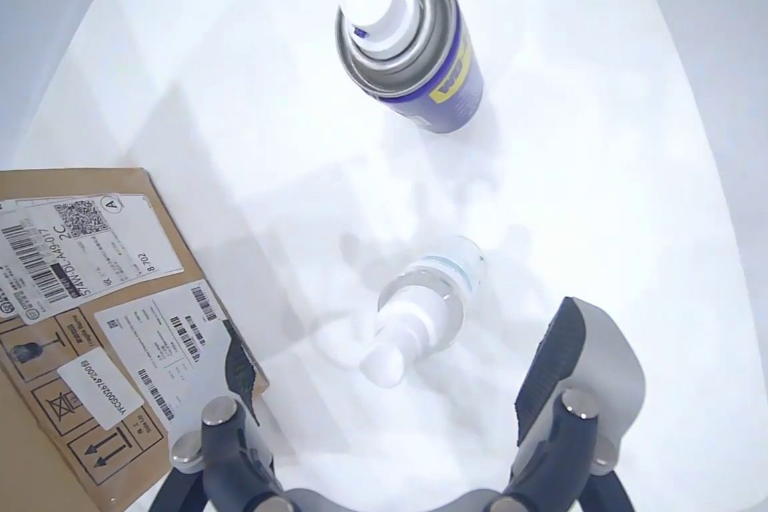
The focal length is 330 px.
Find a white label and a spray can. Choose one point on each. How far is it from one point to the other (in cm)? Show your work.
White label: at (91, 375), depth ≈ 18.5 cm
Spray can: at (403, 39), depth ≈ 10.0 cm
Offset in the image plane ≈ 23.3 cm
Depth offset = 18.5 − 10.0 = 8.5 cm
Straight-line distance = √(offset in the image plane² + depth offset²) = √(23.3² + 8.5²) = 24.8 cm
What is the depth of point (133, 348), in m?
0.208
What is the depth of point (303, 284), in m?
0.268
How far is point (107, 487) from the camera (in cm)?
17.5
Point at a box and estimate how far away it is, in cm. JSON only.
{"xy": [73, 478], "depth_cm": 16.3}
